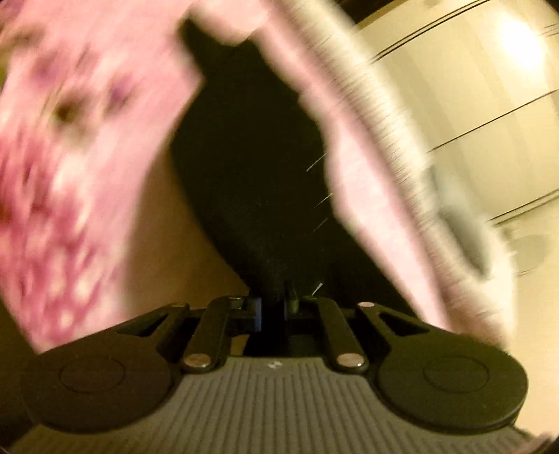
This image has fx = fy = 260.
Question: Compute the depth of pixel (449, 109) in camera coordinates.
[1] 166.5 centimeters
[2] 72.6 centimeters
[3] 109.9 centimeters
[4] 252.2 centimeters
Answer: [1]

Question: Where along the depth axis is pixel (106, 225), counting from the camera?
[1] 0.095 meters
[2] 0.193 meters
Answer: [2]

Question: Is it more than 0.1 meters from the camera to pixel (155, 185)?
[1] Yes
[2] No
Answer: [1]

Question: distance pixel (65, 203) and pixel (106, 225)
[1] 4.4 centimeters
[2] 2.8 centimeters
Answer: [1]

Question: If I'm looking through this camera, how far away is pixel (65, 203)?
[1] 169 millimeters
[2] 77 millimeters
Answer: [1]

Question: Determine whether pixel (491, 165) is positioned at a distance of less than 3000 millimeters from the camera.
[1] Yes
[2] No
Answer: [1]

